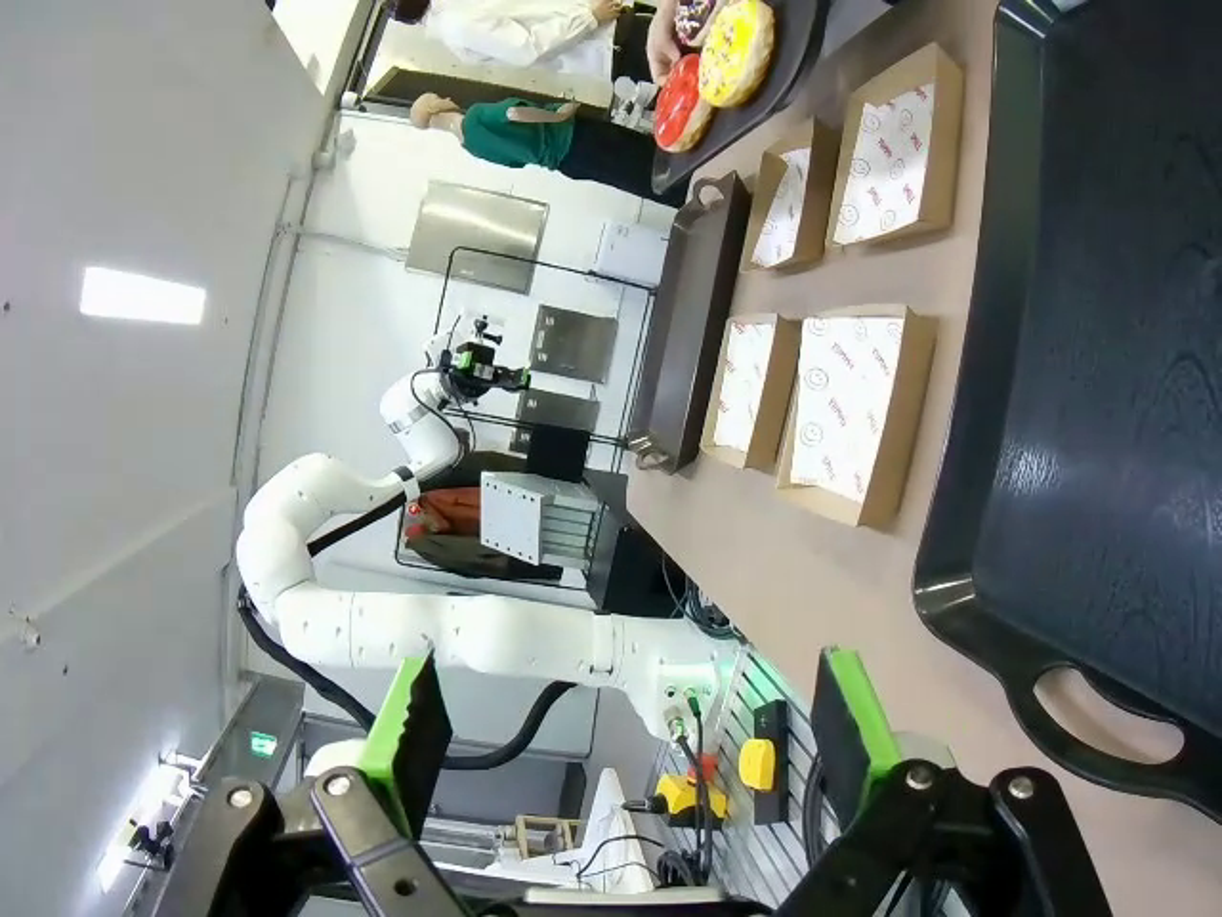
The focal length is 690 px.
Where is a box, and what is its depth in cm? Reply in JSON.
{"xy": [867, 354], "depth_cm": 46.1}
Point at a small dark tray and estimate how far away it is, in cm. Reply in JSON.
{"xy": [669, 348], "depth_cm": 102.1}
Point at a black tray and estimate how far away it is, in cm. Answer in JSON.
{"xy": [1072, 545], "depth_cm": 26.9}
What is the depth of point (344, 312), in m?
4.300
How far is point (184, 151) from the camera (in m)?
2.373
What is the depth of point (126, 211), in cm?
206.6
